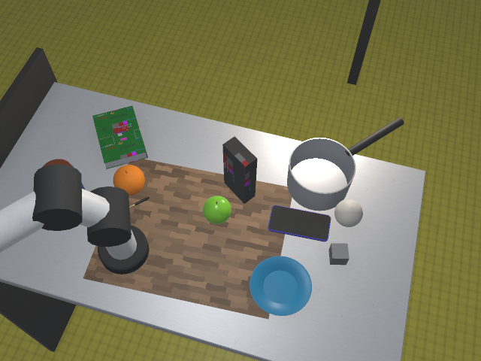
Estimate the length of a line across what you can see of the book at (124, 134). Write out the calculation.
True size ≈ 11.5 cm
Edge pixels: (99, 142), (139, 131)
Size in the image = √((139 - 99)² + (142 - 131)²) = 41 px
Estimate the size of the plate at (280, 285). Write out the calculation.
True size ≈ 14.6 cm
Edge pixels: (259, 264), (302, 307)
Size in the image = √((302 - 259)² + (307 - 264)²) = 61 px
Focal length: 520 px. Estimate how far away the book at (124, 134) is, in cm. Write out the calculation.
Depth = focal length · true size / size in the image = 520 · 11.5 / 41 = 145.9 cm
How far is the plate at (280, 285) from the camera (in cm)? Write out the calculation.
Depth = focal length · true size / size in the image = 520 · 14.6 / 61 = 124.5 cm
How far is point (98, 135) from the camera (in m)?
1.449
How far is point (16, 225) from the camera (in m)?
0.990
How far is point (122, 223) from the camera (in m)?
1.095
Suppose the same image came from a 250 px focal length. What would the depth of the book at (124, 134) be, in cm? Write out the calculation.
Depth = focal length · true size / size in the image = 250 · 11.5 / 41 = 70.1 cm
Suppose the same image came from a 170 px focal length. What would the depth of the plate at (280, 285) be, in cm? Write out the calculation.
Depth = focal length · true size / size in the image = 170 · 14.6 / 61 = 40.7 cm
